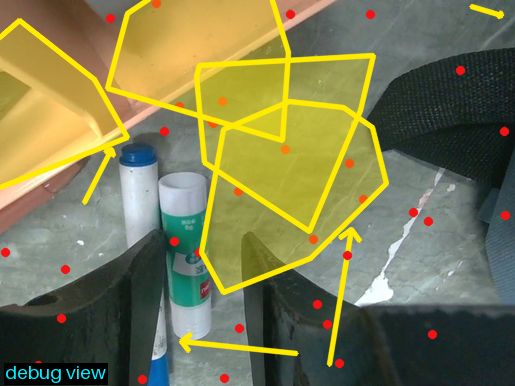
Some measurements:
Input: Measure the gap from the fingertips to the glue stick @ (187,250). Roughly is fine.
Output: 0.01 m.
